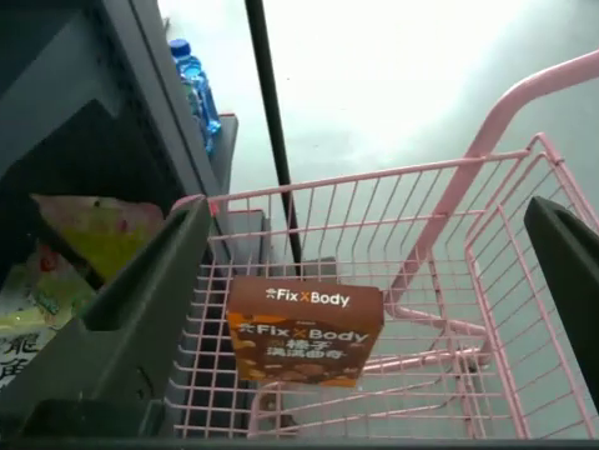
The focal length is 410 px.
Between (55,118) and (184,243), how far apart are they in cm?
31.1

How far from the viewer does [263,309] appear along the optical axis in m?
0.350

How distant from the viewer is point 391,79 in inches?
79.01

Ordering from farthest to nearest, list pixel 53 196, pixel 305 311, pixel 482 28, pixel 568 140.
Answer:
pixel 482 28
pixel 568 140
pixel 53 196
pixel 305 311

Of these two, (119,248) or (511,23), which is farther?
(511,23)

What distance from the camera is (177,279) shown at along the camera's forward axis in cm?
10.3

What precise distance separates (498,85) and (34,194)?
2.019m

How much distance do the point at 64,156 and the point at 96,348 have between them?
0.530 m

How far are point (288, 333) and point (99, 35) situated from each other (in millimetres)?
342

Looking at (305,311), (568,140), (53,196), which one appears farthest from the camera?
(568,140)

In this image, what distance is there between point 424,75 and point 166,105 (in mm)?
1802

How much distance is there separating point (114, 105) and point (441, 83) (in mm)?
1868

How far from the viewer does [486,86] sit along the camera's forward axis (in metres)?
1.931

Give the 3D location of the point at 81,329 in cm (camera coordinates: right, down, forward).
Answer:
(-4.1, 2.0, 8.1)

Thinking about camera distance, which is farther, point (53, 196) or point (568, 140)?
point (568, 140)

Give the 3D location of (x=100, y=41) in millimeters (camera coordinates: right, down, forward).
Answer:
(-195, -181, 417)

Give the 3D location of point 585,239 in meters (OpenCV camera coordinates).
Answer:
(0.071, 0.004, 0.094)

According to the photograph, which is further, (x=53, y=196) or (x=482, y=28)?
(x=482, y=28)

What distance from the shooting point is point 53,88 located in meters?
0.351

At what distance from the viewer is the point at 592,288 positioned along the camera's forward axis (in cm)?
8.4

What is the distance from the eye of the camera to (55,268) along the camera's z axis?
19.95 inches

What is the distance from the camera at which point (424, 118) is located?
5.949 ft

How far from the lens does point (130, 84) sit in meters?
0.466
